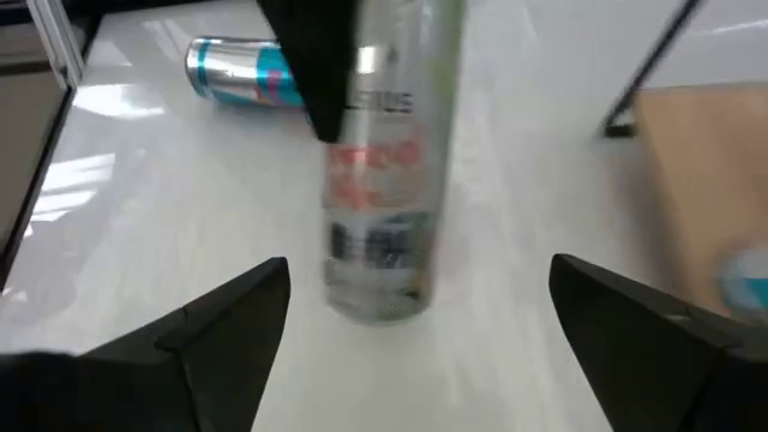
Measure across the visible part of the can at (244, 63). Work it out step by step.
Physical size ≈ 4.9 cm
Endpoints: (242, 103), (246, 40)
Apparent size = √((246 - 242)² + (103 - 40)²) = 63 px
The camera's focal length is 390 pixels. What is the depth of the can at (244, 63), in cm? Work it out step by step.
Depth = focal length × physical size / apparent size = 390 × 4.9 / 63 = 30.3 cm
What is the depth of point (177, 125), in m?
0.347
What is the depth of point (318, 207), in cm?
29.9
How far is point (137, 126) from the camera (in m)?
0.350
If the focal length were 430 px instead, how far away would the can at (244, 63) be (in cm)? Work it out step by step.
Depth = focal length × physical size / apparent size = 430 × 4.9 / 63 = 33.4 cm
